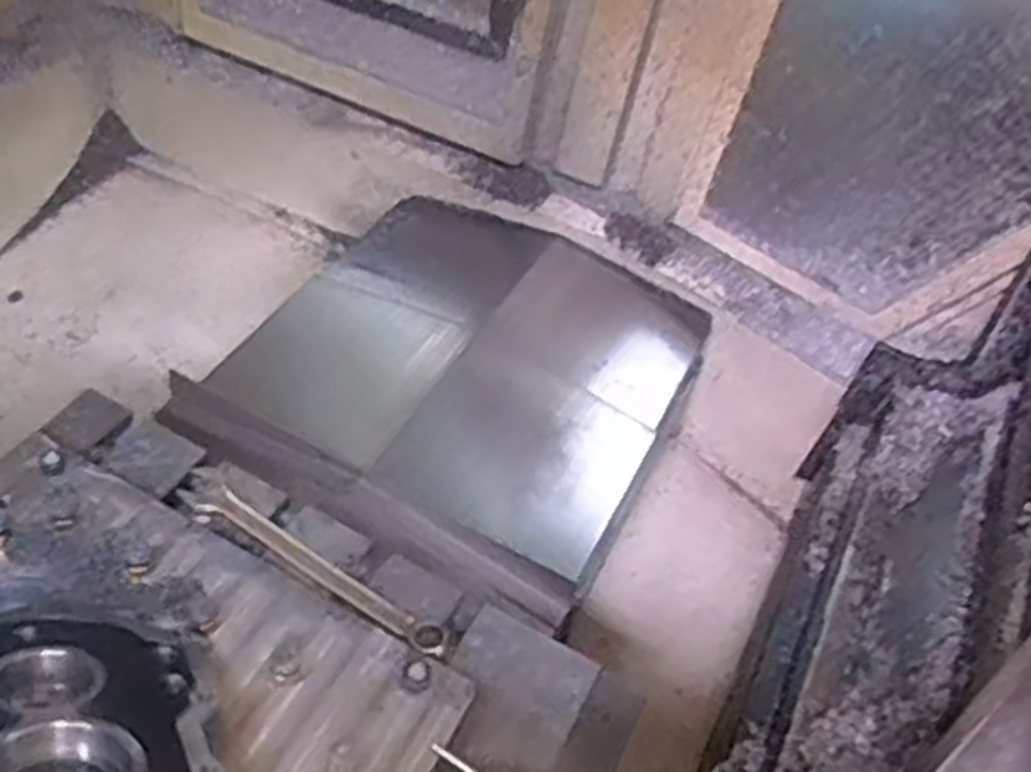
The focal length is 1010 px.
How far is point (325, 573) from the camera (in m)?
0.946
